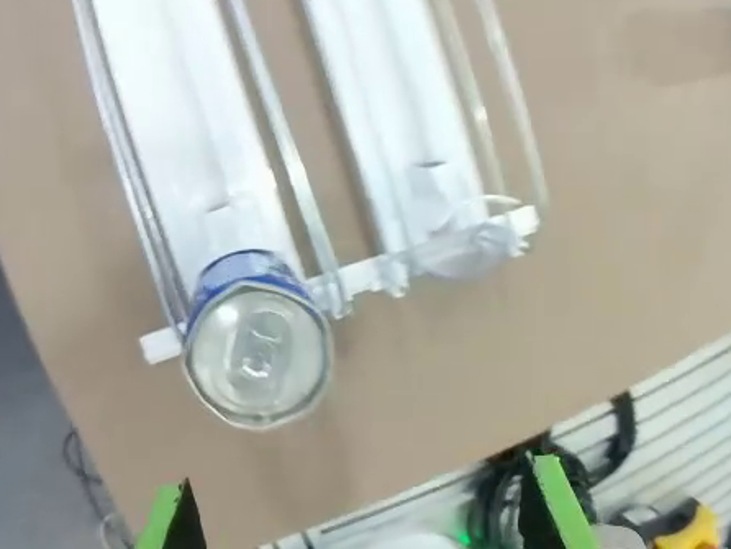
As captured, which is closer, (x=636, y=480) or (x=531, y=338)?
(x=531, y=338)

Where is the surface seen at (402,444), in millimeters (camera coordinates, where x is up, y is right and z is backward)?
(-110, 24, -370)

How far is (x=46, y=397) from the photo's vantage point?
117.6cm

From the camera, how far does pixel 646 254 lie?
0.391 metres

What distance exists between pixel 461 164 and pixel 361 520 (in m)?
0.351

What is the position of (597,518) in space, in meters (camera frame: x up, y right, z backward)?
(-0.271, 0.265, -0.595)

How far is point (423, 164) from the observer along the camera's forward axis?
33.8 cm

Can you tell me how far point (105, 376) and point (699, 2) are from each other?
493 mm

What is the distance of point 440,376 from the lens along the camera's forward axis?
368 millimetres

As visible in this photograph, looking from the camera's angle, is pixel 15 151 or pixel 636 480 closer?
pixel 15 151

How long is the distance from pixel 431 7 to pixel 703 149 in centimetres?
23.1

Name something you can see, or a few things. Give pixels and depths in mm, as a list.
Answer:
- white rack (376, 77): 325 mm
- blue can (256, 341): 196 mm

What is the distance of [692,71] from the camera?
0.380 metres

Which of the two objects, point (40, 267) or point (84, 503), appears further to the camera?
point (84, 503)

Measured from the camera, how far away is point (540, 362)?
383 millimetres

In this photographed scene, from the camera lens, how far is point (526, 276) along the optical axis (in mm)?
371

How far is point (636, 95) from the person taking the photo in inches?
14.63

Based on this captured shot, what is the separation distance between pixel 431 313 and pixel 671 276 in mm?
191
